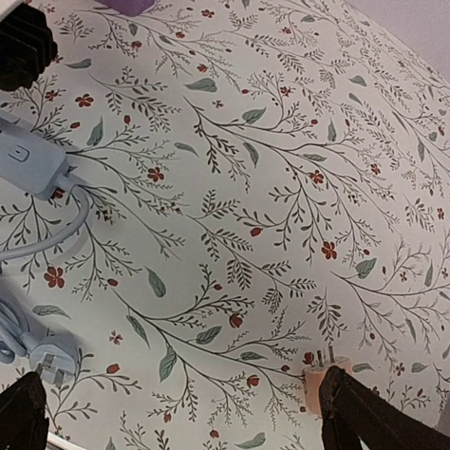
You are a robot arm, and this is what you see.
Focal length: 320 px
Straight-line range from the fingertips to the plug at <51, 361>: 16cm.
